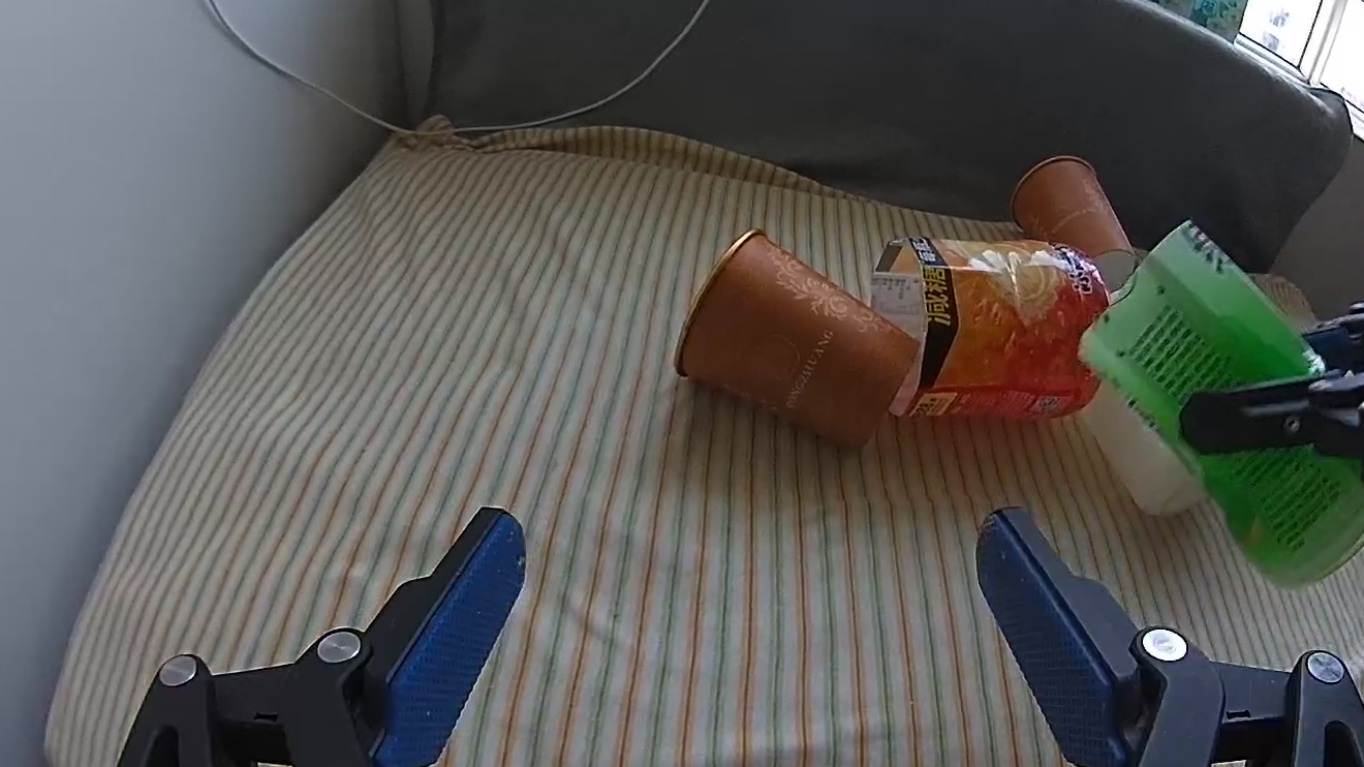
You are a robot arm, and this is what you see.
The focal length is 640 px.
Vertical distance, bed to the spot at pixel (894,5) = 12.9 centimeters
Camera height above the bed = 20.2 centimeters
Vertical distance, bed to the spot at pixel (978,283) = 7.1 centimeters
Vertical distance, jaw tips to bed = 9.0 centimeters
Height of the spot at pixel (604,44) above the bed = 7.0 centimeters
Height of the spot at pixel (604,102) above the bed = 2.6 centimeters
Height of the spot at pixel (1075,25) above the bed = 15.4 centimeters
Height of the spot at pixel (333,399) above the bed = 0.0 centimeters
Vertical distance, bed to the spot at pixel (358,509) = 0.0 centimeters
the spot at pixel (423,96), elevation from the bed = 1.6 centimeters
